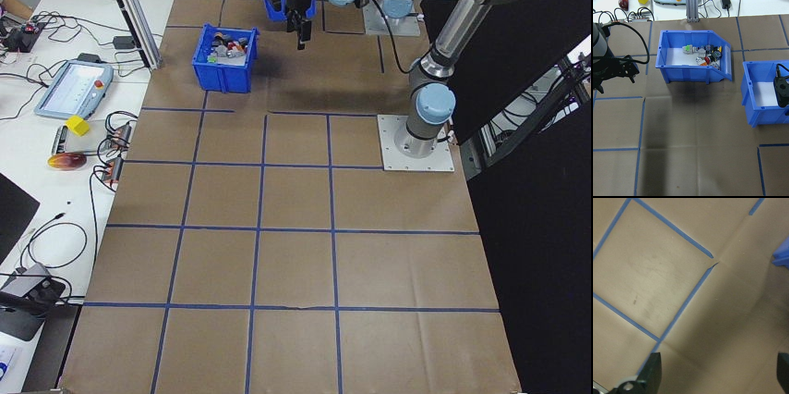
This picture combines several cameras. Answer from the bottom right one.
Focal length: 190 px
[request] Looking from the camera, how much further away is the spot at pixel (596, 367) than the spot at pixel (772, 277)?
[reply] 68 mm.
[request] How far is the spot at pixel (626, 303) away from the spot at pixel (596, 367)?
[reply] 186 mm.
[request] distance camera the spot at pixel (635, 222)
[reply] 440 mm.
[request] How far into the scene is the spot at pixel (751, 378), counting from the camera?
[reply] 449 mm.
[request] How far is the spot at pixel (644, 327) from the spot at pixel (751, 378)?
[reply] 285 mm.
